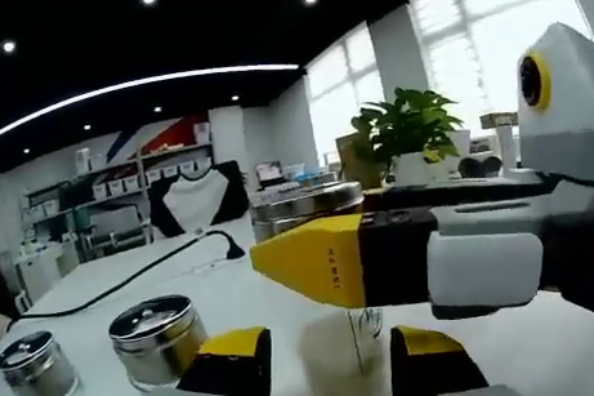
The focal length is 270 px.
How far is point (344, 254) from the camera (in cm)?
7.5
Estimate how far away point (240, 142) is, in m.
4.977
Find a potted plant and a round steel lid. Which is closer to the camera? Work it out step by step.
Potted plant: pixel (403, 132), depth ≈ 85.4 cm
Round steel lid: pixel (322, 199), depth ≈ 10.8 cm
Comparison: 10.8 < 85.4
Closer to the camera: round steel lid
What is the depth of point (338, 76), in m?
3.539
